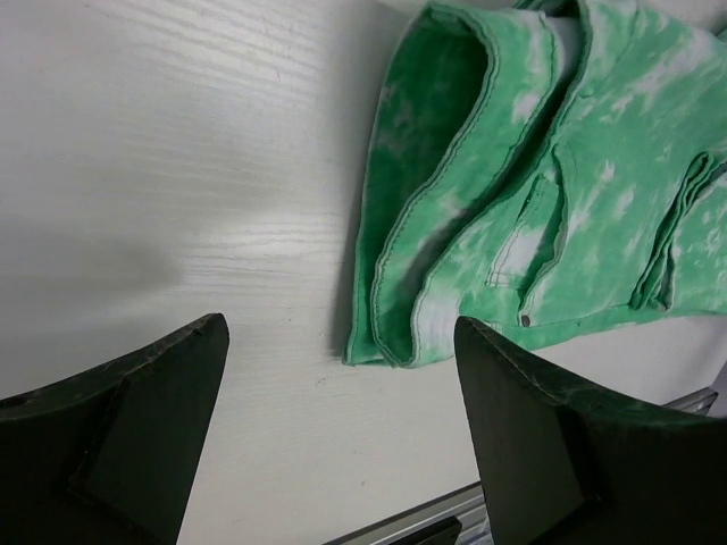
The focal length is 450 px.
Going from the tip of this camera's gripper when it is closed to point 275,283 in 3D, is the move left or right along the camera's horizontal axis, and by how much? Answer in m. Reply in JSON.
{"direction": "left", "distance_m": 0.029}

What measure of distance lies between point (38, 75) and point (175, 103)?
3.6cm

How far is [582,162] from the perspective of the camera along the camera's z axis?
25.4cm

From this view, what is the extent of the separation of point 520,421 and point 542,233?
19.7 centimetres

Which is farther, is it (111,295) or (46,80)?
(111,295)

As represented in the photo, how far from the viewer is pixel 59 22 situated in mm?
119

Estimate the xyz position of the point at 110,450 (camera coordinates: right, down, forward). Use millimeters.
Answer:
(-45, 32, 82)

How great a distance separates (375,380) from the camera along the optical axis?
0.842 feet

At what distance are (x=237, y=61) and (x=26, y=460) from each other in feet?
0.427

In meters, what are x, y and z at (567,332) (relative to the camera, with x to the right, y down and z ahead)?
(0.160, 0.042, 0.333)

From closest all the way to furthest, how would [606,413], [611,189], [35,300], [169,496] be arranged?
[606,413] < [169,496] < [35,300] < [611,189]

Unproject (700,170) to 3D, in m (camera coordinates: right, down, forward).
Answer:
(0.279, -0.086, 0.355)

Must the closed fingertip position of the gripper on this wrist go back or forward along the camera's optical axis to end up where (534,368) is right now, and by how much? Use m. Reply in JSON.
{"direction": "back", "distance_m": 0.053}

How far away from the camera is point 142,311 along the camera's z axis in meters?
0.163

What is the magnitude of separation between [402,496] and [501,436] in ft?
0.858

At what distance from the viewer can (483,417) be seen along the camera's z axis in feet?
0.380

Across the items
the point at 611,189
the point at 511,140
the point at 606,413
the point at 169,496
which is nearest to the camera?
the point at 606,413

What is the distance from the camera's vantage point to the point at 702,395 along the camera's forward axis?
818mm

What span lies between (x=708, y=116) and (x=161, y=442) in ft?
1.227

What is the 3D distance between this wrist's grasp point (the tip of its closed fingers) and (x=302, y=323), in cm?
6.3

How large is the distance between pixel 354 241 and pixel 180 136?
0.290 feet

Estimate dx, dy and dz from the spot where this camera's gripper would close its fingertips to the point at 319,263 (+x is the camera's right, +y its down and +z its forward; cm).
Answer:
(-1.0, -2.3, 5.1)

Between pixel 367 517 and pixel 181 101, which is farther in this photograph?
pixel 367 517

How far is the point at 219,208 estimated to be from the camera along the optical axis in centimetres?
16.4

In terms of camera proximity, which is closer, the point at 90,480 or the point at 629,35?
the point at 90,480

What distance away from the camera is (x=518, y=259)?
0.853ft

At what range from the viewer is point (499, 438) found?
4.05 inches
